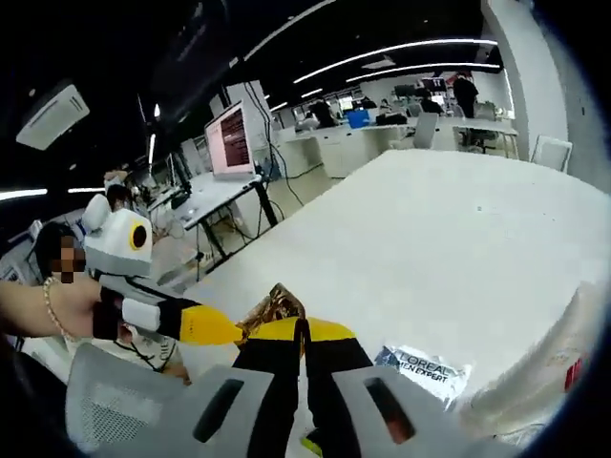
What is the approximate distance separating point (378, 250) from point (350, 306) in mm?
133

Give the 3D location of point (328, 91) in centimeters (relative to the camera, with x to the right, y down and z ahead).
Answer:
(75.2, -391.7, 470.0)

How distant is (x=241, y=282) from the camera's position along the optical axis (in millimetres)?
392

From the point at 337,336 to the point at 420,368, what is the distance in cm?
17.0

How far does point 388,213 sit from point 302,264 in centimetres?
24.1

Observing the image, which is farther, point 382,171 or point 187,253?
point 187,253

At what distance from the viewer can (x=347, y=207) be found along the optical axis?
54.1 centimetres

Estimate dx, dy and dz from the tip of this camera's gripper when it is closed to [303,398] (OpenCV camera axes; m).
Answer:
(-0.010, 0.135, 0.042)

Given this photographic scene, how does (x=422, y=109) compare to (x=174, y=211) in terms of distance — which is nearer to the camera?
(x=174, y=211)

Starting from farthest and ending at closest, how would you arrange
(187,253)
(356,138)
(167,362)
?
(356,138), (187,253), (167,362)

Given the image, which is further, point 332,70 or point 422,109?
point 332,70

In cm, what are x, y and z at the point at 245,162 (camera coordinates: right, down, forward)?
(-16.6, -19.8, 55.7)

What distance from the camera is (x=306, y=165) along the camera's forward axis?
3805 mm

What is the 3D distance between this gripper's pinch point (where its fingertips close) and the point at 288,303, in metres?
0.03

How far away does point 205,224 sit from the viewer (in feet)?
5.08

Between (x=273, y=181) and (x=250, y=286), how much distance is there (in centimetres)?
385.9

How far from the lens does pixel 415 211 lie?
1.390 ft

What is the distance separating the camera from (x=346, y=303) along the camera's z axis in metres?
0.28

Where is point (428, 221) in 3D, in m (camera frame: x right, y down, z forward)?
(0.271, -0.017, 0.374)

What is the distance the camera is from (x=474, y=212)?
0.34 meters

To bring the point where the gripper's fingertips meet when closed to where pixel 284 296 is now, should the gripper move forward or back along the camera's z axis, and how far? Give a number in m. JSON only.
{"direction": "forward", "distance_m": 0.022}

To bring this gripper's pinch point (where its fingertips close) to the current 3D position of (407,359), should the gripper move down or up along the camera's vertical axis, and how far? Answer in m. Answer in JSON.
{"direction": "down", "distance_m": 0.092}

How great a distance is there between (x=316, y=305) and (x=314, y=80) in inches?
237.33

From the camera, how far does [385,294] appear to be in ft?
0.88

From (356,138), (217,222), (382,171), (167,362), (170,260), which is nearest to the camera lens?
(167,362)

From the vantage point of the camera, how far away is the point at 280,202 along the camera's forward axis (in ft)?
9.41

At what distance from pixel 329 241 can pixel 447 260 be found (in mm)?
242
